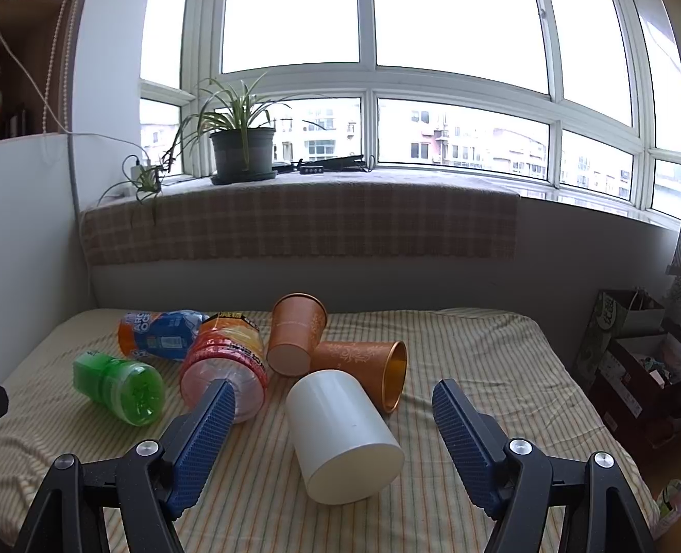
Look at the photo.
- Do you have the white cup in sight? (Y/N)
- Y
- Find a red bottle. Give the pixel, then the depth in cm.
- (230, 363), 25.4 centimetres
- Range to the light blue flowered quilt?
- I can't tell, because I don't see any light blue flowered quilt.
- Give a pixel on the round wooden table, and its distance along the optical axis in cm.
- I can't tell, because I don't see any round wooden table.
